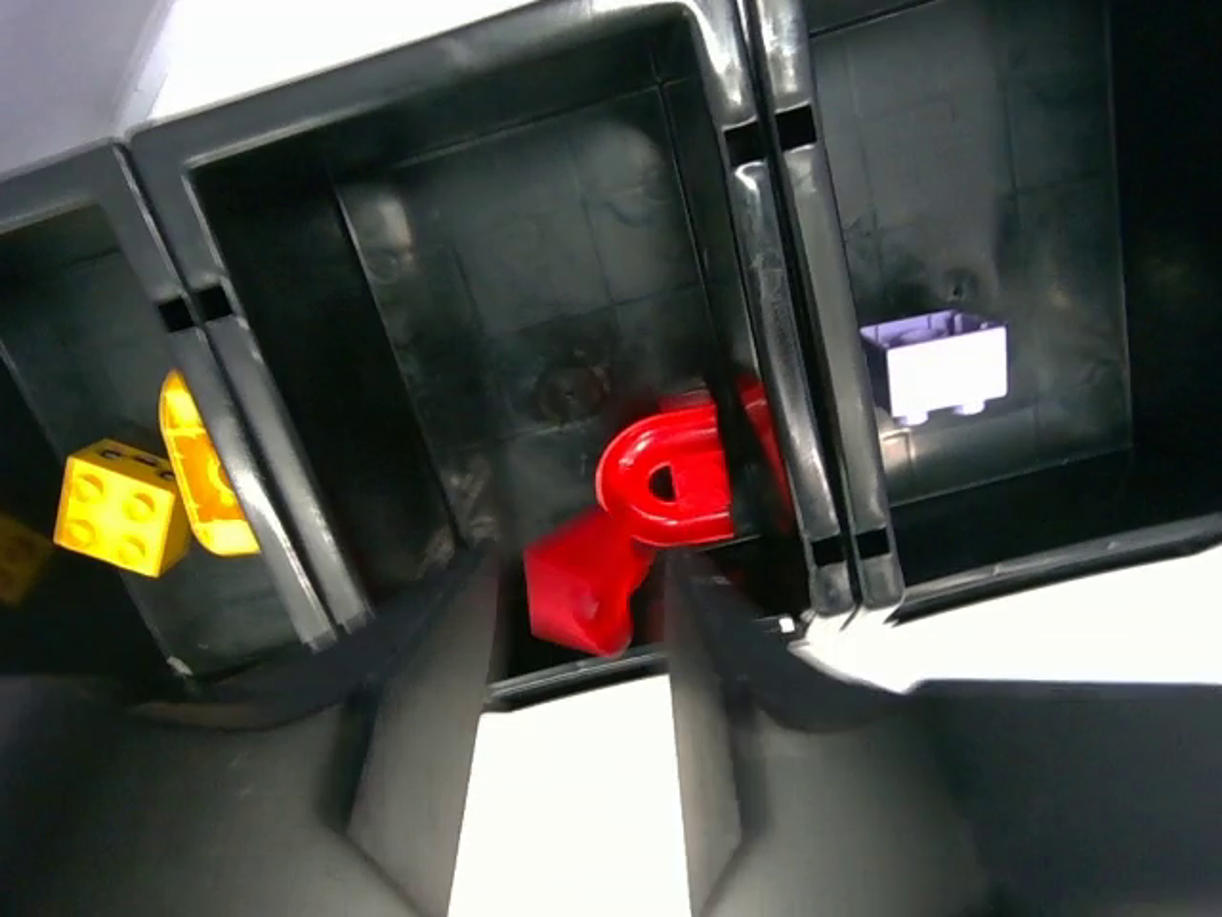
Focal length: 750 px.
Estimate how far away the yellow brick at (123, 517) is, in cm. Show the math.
True size ≈ 3.7 cm
Edges: (108, 563), (145, 452)
Apparent size = √((145 − 108)² + (563 − 452)²) = 117 px
Distance = focal length × true size ÷ apparent size = 750 × 3.7 ÷ 117 = 23.7 cm
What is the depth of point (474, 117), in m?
0.185
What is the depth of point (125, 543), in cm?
23.4
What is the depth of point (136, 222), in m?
0.146
